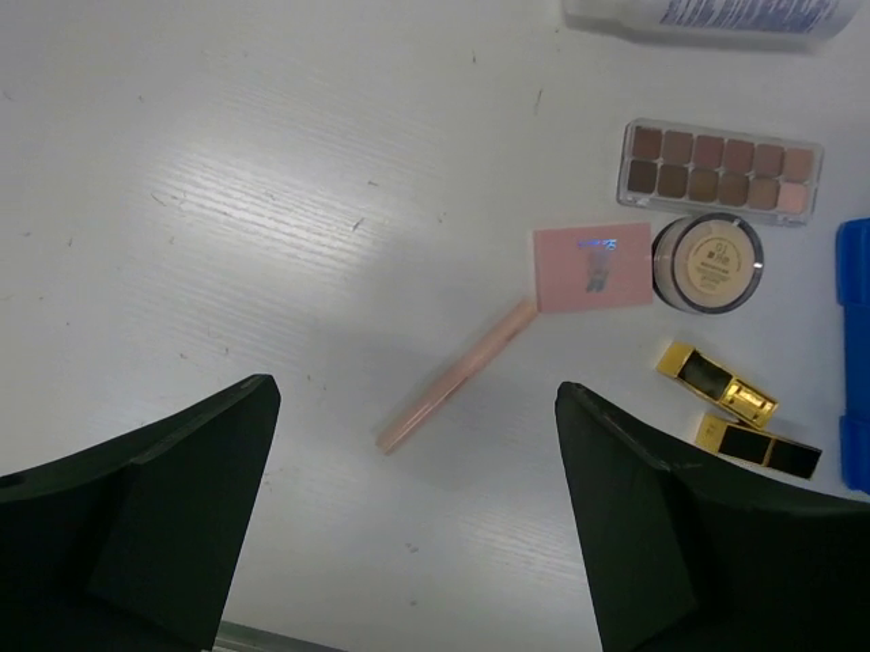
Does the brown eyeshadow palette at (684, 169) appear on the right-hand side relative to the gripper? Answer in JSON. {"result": true}
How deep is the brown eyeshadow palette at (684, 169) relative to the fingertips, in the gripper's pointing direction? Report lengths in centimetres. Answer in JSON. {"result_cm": 21.0}
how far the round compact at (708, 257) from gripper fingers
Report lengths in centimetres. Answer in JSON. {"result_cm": 25.1}
